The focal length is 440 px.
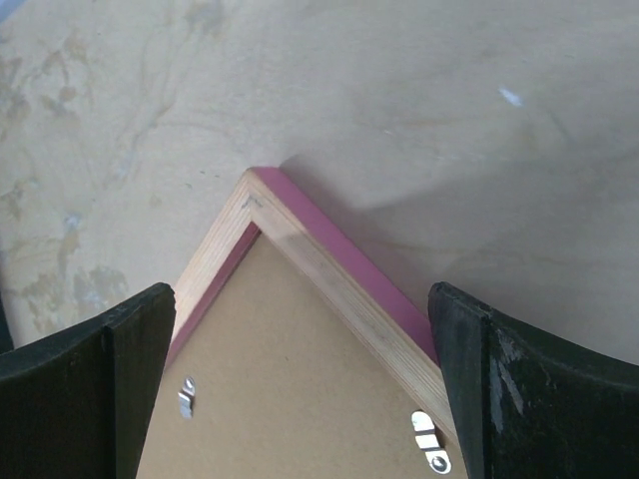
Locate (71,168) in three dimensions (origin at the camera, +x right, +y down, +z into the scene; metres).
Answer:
(-0.152, -0.044, 0.260)

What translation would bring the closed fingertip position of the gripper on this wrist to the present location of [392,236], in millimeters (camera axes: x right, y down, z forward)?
(33, -19, 11)

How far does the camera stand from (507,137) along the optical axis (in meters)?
0.136

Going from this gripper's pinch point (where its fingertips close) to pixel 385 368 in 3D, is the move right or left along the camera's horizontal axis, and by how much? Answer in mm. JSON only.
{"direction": "right", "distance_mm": 31}

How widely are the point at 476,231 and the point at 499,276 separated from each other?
1.7cm

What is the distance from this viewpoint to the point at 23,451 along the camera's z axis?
6.8 centimetres

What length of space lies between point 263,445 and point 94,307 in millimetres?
145

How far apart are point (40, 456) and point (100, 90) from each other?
21.4 cm

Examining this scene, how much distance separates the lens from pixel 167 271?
0.748ft

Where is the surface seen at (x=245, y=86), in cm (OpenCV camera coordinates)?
(-3.2, -6.5, 18.4)

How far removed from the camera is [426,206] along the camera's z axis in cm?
15.2

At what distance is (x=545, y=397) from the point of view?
0.079m

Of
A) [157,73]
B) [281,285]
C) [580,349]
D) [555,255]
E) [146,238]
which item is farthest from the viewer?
[146,238]

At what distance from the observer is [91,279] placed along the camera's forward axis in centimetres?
26.7

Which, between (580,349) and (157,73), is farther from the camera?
(157,73)

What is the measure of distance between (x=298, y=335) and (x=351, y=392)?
32mm

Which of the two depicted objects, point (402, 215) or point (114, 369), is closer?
point (114, 369)

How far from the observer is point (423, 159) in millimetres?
150

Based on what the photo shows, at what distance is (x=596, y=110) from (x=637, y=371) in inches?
3.13

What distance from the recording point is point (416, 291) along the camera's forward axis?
0.158 m

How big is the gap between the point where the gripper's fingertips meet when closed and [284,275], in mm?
34

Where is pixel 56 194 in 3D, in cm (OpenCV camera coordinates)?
(-17.0, -2.9, 27.3)

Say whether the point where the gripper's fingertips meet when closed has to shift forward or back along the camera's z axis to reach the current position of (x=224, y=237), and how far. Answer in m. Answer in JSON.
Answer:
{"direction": "forward", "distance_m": 0.034}

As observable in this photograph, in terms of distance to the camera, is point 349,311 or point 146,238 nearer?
point 349,311

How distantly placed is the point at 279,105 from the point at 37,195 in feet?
0.679

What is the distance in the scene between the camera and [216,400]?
0.708 ft

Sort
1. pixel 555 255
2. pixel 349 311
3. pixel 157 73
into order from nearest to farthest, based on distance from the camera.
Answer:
1. pixel 555 255
2. pixel 349 311
3. pixel 157 73
